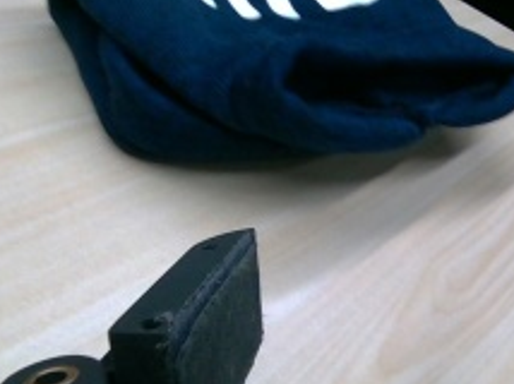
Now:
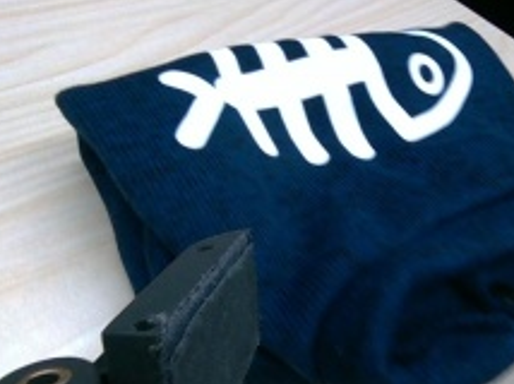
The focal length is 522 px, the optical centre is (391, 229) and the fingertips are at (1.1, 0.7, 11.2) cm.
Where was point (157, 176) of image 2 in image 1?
out of view
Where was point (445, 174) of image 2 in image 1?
[355, 25]
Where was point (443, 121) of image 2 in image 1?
[359, 1]
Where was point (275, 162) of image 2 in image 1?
[213, 11]
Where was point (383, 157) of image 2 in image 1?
[305, 18]
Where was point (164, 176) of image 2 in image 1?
out of view
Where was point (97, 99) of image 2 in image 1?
out of view
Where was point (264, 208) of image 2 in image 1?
[201, 28]
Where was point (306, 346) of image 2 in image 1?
[225, 92]
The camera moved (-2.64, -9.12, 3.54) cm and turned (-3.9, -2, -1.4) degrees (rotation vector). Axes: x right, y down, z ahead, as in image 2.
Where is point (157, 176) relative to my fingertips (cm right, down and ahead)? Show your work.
Same point in image 1: out of view, so can't triangulate
Depth ≈ 15.8 cm
Right of the camera = (x − centre x) × depth / focal length = (157 − 391) × 15.8 / 522 = -7.1 cm
Down from the camera = (y − centre y) × depth / focal length = (176 − 229) × 15.8 / 522 = -1.6 cm
Offset = (right, down, depth) − fingertips = (-7.1, -1.6, 15.8) − (1.1, 0.7, 11.2) = (-8.2, -2.3, 4.6) cm
If I closed now, would that point be between the fingertips? no
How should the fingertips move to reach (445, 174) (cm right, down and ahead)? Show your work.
Same point in image 1: (355, 25)
Lens distortion: small
Without the rotation = (355, 25) rotated by (3.9, 2, 1.4) degrees = (378, -17)
Disparity in y = -17 − 174 = -191 px
Pixels from centre = -17 − 229 = -246 px
Depth = (focal length × move down − pixels from centre × move ahead) / disparity = (522 × (-9.12) − (-246) × 3.54) / (-191) = (-4760.64 − (-870.84)) / (-191) = -3889.8 / (-191) = 20.4 cm
Right of the camera = (x − centre x) × depth / focal length = (445 − 391) × 20.4 / 522 = 2.1 cm
Down from the camera = (y − centre y) × depth / focal length = (174 − 229) × 20.4 / 522 = -2.1 cm
Offset = (right, down, depth) − fingertips = (2.1, -2.1, 20.4) − (1.1, 0.7, 11.2) = (1.0, -2.8, 9.2) cm
If I closed now, would that point be between the fingertips? no
